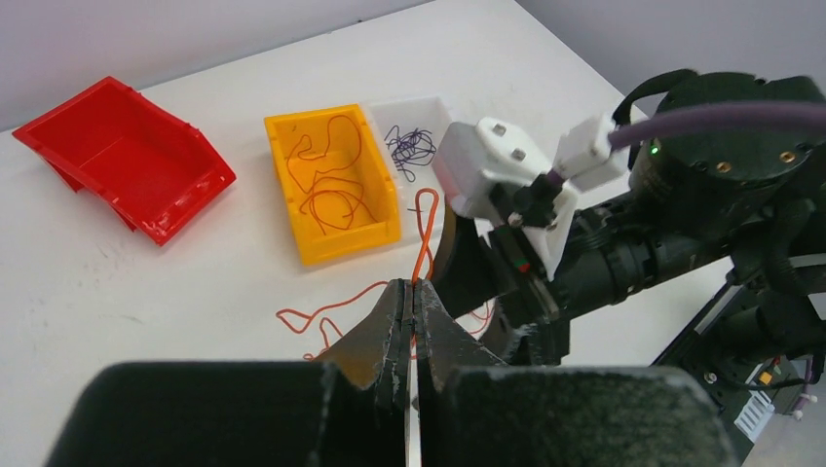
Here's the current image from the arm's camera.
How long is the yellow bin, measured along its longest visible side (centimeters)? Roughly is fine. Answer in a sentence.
A ruler laid along the yellow bin would read about 18 cm.
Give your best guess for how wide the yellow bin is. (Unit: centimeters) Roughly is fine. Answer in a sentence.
The real-world width of the yellow bin is close to 12 cm.
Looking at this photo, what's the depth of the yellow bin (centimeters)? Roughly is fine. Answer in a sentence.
The photo places the yellow bin at a depth of 55 cm.
